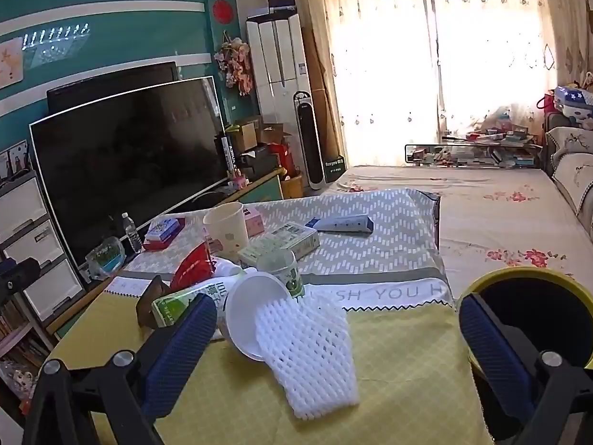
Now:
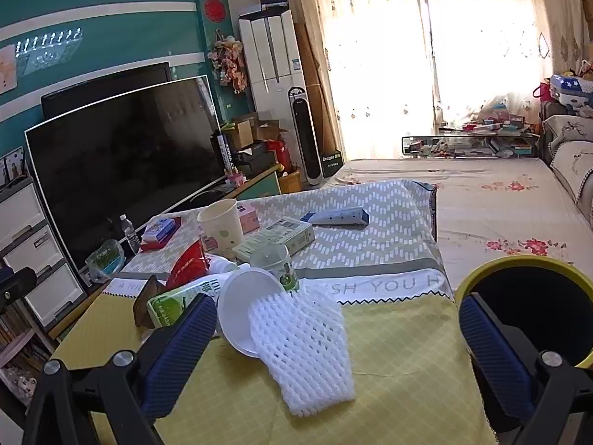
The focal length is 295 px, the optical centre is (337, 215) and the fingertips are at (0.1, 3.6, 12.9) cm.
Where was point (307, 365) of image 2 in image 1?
[312, 370]
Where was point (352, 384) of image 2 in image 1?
[356, 390]
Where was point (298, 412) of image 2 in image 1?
[302, 416]
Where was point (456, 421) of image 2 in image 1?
[457, 427]
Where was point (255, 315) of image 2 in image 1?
[261, 319]
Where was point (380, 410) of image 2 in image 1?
[383, 415]
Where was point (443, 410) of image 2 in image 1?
[444, 416]
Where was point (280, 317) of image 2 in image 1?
[285, 321]
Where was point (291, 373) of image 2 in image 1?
[295, 377]
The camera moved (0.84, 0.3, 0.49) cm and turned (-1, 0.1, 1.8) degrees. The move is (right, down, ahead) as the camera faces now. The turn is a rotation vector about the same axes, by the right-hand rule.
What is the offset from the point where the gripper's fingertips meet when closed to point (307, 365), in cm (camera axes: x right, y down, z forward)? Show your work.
In image 1: (312, 370)
Lens distortion: too large to triangulate
Estimated depth ≈ 24.2 cm
Right of the camera ≈ -2.7 cm
Down from the camera ≈ 13.6 cm
Offset = (right, down, depth) - fingertips = (-2.7, 13.6, 24.2) - (0.1, 3.6, 12.9) = (-2.8, 10.0, 11.3) cm
If I closed now, would that point be between the fingertips? no
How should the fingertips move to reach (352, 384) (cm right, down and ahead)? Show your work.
In image 1: (356, 390)
Lens distortion: too large to triangulate
Estimated depth ≈ 22.6 cm
Right of the camera ≈ 1.3 cm
Down from the camera ≈ 14.8 cm
Offset = (right, down, depth) - fingertips = (1.3, 14.8, 22.6) - (0.1, 3.6, 12.9) = (1.2, 11.2, 9.7) cm
If I closed now, would that point be between the fingertips? no
